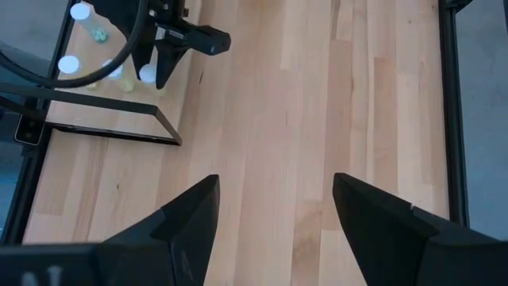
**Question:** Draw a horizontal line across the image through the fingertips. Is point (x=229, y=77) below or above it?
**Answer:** above

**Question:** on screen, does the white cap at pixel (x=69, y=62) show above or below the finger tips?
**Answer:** above

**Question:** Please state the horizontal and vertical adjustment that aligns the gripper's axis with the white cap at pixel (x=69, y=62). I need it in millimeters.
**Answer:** 262 left; 35 up

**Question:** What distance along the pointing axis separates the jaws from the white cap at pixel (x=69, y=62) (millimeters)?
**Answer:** 266

